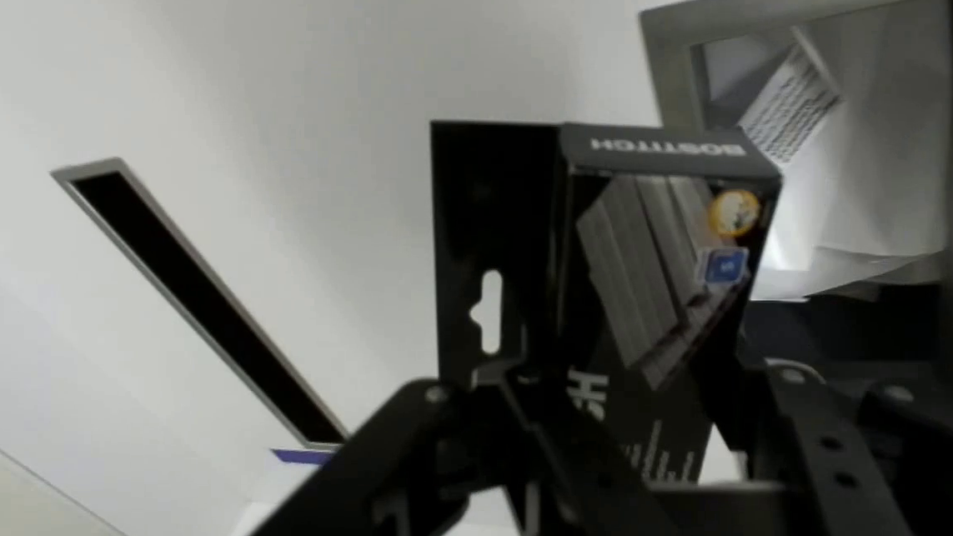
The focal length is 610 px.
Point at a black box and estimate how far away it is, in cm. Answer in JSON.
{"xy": [614, 216], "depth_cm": 12.2}
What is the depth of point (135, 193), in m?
0.41
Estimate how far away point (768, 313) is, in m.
0.46
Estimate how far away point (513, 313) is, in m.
0.17
